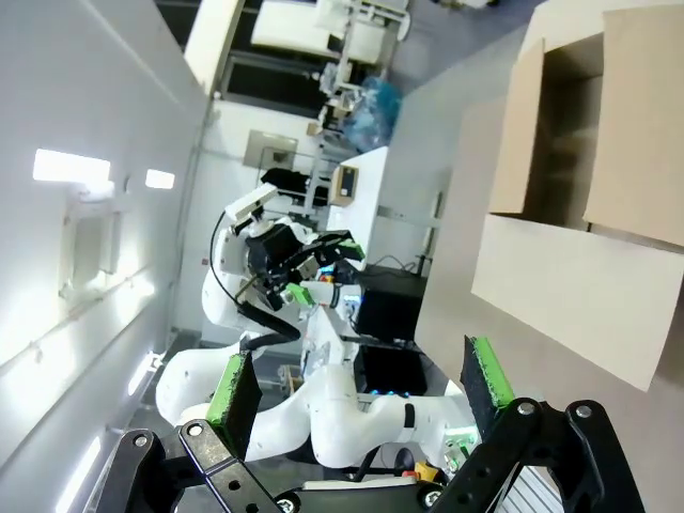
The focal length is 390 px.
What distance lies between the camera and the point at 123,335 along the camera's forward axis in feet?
9.667

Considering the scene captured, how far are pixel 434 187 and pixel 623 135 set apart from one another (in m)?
2.487

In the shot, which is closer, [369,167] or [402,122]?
[369,167]

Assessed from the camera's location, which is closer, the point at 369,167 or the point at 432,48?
the point at 369,167

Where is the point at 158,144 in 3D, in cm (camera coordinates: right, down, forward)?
(-162.4, -106.4, 307.1)

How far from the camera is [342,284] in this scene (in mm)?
2022

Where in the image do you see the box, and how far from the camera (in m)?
(577, 294), 0.354 m

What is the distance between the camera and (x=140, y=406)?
331.1cm

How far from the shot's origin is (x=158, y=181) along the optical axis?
3248 mm

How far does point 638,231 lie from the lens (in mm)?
272

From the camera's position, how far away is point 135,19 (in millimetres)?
2056

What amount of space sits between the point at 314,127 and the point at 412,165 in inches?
66.63

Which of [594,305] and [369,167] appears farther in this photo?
[369,167]

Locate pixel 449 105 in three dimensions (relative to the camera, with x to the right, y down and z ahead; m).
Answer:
(0.796, -1.194, 2.671)

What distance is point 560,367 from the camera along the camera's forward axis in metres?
0.476

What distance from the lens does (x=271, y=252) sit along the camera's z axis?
0.537 m

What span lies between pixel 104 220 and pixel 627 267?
112.12 inches

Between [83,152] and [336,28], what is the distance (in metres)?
3.250
